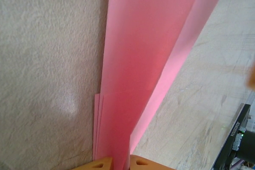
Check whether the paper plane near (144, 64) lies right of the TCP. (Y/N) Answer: Y
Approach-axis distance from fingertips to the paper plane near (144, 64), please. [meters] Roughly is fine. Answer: The paper plane near (144, 64): 0.02 m.
